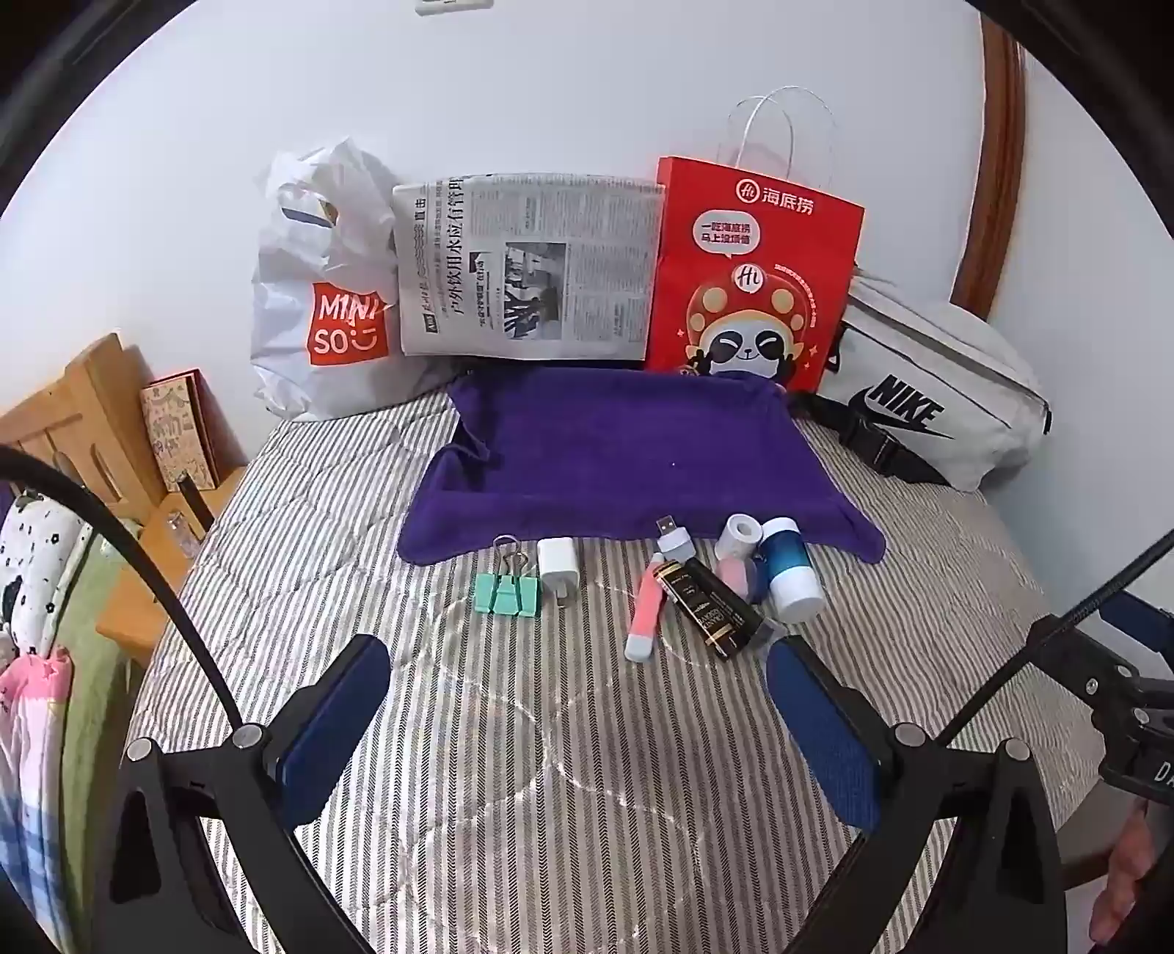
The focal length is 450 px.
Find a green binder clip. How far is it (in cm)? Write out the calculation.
Pixel: (503, 594)
Endpoints: (478, 573), (536, 578)
Apparent span = √((536 − 478)² + (578 − 573)²) = 58 px
Physical span ≈ 3.9 cm
Distance = focal length × physical span ÷ apparent span = 450 × 3.9 ÷ 58 = 30.3 cm
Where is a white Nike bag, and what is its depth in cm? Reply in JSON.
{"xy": [923, 389], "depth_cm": 39.7}
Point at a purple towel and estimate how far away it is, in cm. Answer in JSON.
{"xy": [552, 452], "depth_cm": 41.3}
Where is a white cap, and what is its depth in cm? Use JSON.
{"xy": [797, 594], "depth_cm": 27.4}
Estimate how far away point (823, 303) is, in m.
0.422
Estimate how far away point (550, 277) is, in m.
0.412
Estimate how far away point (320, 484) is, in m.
0.373
